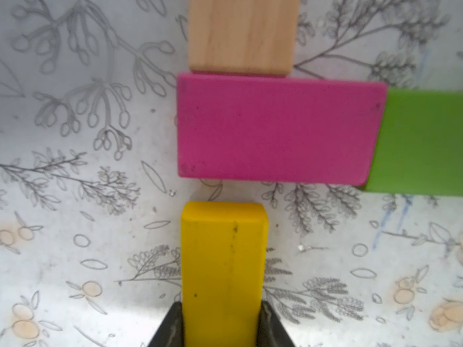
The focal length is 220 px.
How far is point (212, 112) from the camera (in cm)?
6.5
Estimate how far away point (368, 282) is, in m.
0.099
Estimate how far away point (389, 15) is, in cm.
7.2
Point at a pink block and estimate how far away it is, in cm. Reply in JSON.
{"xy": [284, 130], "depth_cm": 6.6}
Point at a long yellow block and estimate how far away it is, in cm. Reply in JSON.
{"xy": [224, 229], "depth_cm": 7.5}
